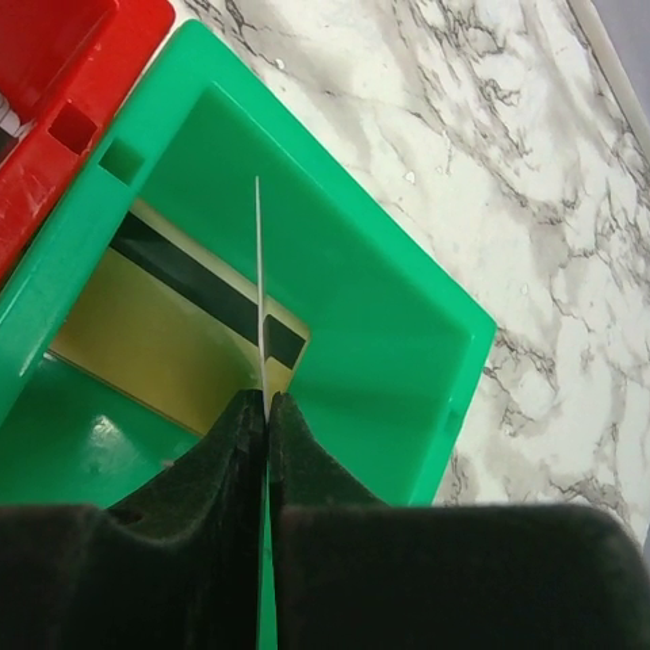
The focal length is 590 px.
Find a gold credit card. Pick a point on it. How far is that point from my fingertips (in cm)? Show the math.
Where the fingertips would meet: at (268, 403), depth ~ 14.9 cm
Gold credit card: at (160, 328), depth ~ 18.7 cm
Ahead = object depth - fingertip depth = 18.7 - 14.9 = 3.8 cm
Right of the fingertips ~ -3.6 cm
Down from the fingertips ~ -1.9 cm
Total distance = sqrt(ahead**2 + right**2 + down**2) = sqrt(3.8**2 + (-3.6)**2 + (-1.9)**2) = 5.6 cm
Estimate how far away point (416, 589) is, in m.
0.031
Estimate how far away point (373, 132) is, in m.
0.254
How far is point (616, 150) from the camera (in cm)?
38.2
